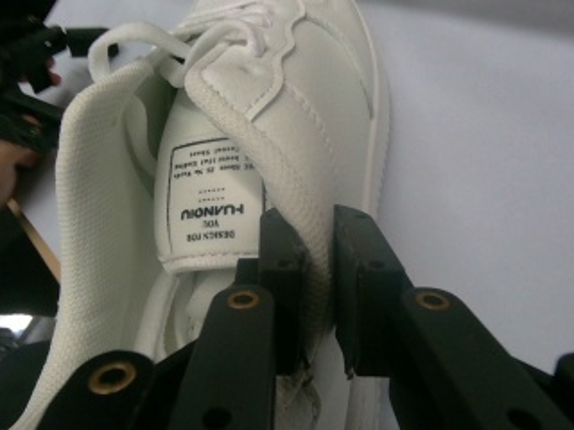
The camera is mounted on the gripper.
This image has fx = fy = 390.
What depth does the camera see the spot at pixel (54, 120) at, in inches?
about 10.8 inches

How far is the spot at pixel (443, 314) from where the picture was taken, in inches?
about 2.7 inches

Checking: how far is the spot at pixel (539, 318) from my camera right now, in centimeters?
about 15.1 centimeters

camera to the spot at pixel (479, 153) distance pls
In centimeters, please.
about 17.7 centimeters

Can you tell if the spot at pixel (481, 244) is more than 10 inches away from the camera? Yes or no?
no

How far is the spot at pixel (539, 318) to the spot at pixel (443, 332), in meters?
about 0.115 meters

